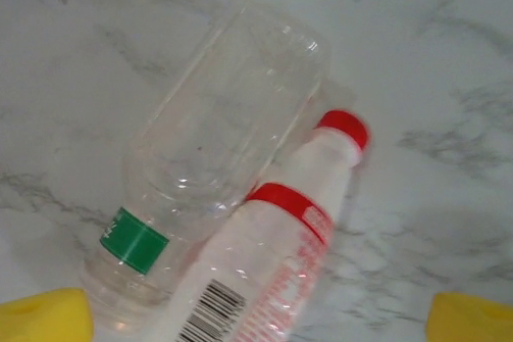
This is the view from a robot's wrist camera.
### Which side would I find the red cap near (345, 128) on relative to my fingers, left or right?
Right.

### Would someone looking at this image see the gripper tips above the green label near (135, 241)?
No.

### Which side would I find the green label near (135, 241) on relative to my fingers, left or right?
Left.

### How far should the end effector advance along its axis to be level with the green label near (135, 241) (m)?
0.070 m.

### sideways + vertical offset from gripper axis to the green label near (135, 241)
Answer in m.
Left 0.054 m / down 0.033 m.

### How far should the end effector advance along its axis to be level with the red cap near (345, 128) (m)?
0.134 m.

